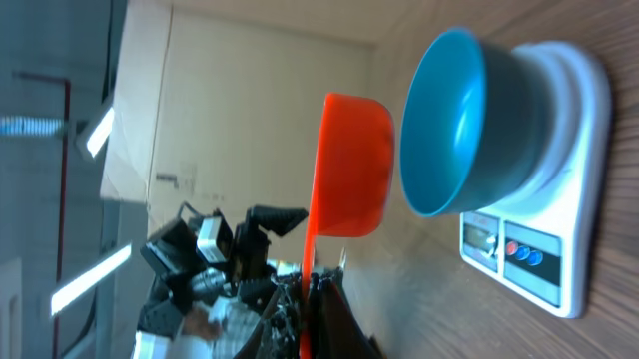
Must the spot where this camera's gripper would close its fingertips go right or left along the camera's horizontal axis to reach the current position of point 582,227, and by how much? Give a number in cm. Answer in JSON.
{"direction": "right", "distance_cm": 18.9}

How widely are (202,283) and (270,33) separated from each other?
805 mm

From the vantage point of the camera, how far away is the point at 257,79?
1.025 m

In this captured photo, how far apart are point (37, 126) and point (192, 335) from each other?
3154 millimetres

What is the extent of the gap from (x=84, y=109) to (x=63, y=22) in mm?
677

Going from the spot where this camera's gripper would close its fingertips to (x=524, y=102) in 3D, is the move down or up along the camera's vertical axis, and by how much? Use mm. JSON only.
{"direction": "up", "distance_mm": 88}

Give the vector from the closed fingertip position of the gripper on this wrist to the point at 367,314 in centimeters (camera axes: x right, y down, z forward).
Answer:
(12.2, 29.1, 67.5)

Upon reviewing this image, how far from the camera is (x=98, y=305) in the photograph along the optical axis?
3.356m

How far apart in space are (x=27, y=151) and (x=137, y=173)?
8.223 feet

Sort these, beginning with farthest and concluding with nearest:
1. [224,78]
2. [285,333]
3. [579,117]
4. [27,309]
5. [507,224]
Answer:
1. [27,309]
2. [224,78]
3. [507,224]
4. [579,117]
5. [285,333]

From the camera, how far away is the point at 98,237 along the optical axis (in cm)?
321.6

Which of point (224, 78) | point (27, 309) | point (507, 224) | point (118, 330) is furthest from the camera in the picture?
point (118, 330)

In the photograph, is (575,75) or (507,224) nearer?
(575,75)

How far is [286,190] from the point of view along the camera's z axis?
43.68 inches

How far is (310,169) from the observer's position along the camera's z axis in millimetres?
1106

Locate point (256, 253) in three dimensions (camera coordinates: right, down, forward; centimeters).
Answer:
(-8.3, 10.4, 44.4)

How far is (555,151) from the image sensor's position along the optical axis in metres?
0.235

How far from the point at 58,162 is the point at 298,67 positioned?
3.033 meters

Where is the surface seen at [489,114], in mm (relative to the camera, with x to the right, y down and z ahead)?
(115, -43, 215)

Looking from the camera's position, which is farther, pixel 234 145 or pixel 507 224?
pixel 234 145

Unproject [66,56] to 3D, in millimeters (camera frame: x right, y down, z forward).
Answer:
(-2036, -992, 2607)

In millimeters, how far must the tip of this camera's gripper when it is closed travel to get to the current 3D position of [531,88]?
227

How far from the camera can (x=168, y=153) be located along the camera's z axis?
105.4 centimetres

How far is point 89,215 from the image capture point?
315.8 cm

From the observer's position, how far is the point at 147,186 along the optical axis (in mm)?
1070

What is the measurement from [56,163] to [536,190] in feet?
12.199

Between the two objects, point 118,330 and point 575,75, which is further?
point 118,330
